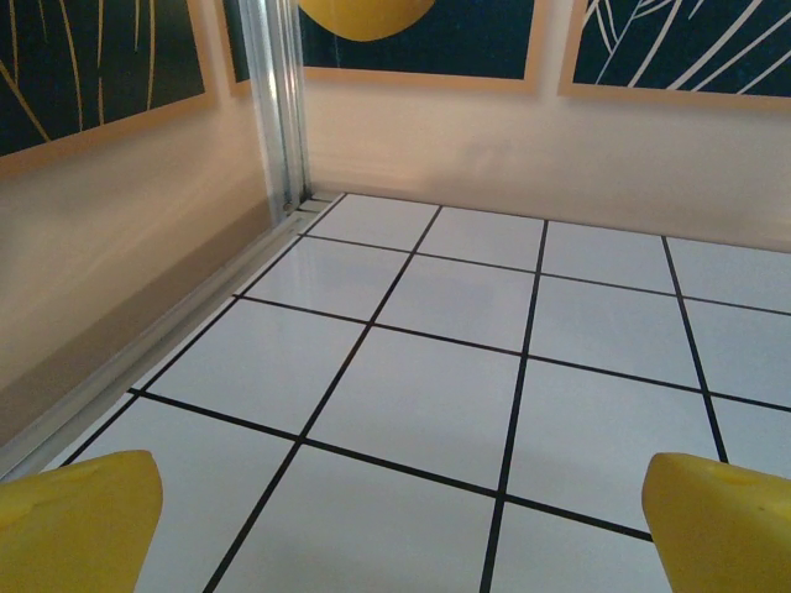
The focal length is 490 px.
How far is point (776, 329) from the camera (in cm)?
31.6
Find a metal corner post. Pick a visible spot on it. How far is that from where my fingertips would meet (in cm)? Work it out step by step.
Where the fingertips would meet: at (400, 477), depth: about 9.4 cm
Metal corner post: at (270, 21), depth: about 44.5 cm
Forward = object depth - fingertip depth = 44.5 - 9.4 = 35.1 cm
Right of the fingertips: about -11.5 cm
Down from the fingertips: about -28.9 cm
Distance = sqrt(forward^2 + right^2 + down^2) = sqrt(35.1^2 + (-11.5)^2 + (-28.9)^2) = 46.9 cm
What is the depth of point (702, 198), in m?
0.43
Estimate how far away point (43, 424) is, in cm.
24.7
